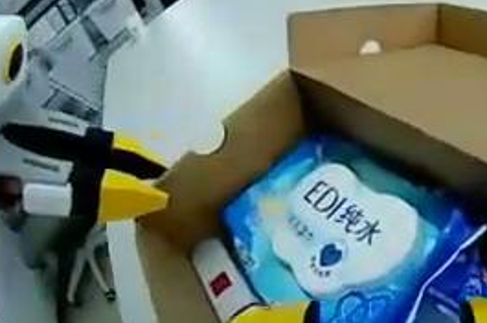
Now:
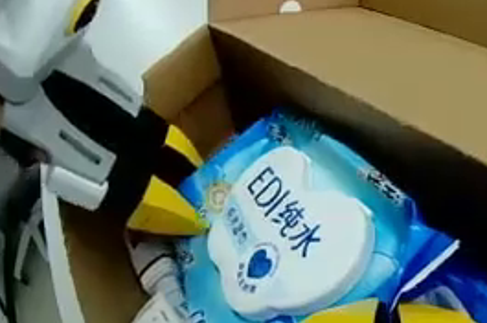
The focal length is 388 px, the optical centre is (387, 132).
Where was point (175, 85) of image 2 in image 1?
[256, 130]
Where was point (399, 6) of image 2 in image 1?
[478, 43]
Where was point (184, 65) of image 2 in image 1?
[265, 109]
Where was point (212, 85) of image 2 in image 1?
[294, 129]
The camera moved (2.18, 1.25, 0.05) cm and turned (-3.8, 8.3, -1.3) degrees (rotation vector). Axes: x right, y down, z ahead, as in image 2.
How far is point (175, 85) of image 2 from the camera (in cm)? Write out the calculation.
In image 1: (256, 130)
Lens distortion: too large to triangulate
Estimated depth ≈ 24.4 cm
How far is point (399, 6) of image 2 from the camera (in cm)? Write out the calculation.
In image 1: (478, 43)
Lens distortion: too large to triangulate
Estimated depth ≈ 31.4 cm
